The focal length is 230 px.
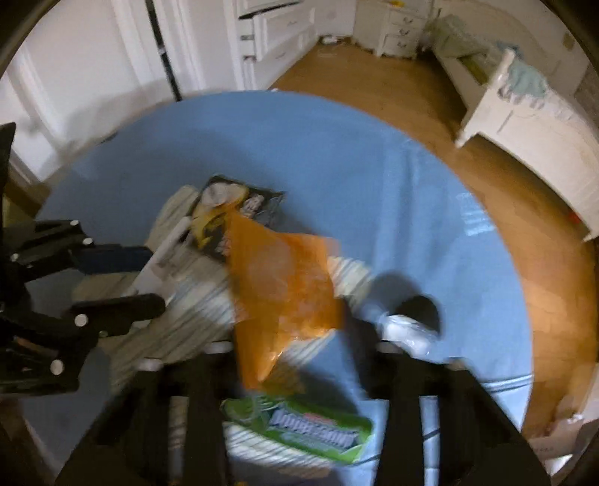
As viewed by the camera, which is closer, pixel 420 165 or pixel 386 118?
pixel 420 165

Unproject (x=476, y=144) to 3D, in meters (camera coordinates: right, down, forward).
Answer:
(1.112, -0.664, 1.029)

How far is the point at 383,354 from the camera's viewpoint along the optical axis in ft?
0.25

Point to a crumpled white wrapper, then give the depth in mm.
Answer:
(408, 329), 117 mm

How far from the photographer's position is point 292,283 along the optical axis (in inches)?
3.63

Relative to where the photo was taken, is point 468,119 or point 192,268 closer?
point 192,268

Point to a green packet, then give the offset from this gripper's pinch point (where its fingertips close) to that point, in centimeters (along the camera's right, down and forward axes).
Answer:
[300,430], offset (-0.1, 4.6, -4.8)

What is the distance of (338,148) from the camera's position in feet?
0.55

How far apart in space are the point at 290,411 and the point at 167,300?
0.09 meters

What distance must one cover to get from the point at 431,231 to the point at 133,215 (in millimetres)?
221

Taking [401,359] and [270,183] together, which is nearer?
[401,359]

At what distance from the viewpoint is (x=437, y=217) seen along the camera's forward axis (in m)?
0.14

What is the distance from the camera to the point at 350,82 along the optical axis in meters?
1.20

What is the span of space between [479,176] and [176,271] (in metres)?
1.37

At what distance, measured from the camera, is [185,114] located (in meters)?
0.19

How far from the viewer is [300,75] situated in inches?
47.99

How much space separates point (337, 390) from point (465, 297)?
10.2cm

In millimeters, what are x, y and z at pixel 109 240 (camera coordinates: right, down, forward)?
(-152, -7, 138)

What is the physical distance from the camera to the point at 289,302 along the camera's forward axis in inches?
3.54
